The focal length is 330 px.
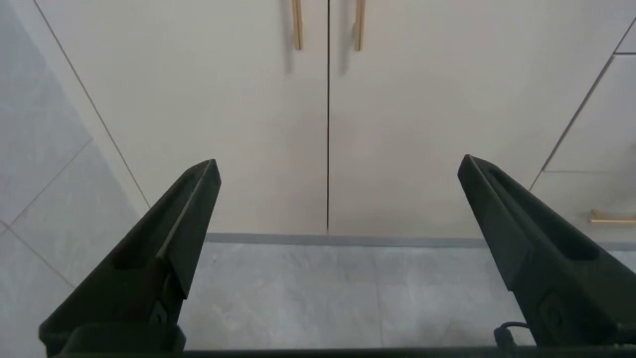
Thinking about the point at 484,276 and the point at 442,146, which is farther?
the point at 484,276

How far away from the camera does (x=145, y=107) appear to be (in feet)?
1.721

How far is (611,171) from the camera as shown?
57.4 centimetres

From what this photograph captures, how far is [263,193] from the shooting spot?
650mm

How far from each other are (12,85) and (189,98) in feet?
0.751

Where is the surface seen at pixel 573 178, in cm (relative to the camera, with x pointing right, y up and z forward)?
(48.4, 1.2, 59.2)

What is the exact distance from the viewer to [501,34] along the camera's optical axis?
0.416 meters

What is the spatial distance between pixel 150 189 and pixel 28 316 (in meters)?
0.279

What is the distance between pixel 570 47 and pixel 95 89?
70.0cm

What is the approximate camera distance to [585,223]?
2.231 ft

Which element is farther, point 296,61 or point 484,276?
point 484,276

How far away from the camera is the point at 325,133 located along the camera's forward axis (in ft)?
1.784

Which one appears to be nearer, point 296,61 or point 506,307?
point 296,61

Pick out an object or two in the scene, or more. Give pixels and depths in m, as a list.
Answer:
- double cabinet doors (328, 108): 0.514 m

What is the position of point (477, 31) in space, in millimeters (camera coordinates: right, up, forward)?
(212, 202, 416)

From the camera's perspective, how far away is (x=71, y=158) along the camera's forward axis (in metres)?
0.532

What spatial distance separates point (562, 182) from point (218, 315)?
76.4cm

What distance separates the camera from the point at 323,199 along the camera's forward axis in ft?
2.147
